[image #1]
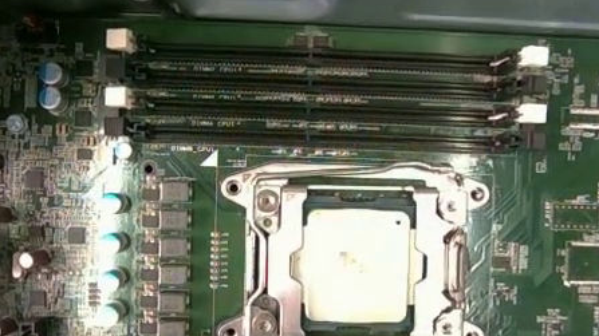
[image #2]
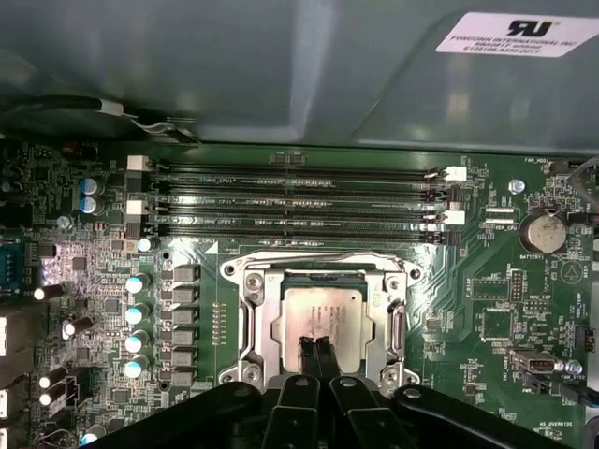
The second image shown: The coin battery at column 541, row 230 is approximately 0.023 meters in width.
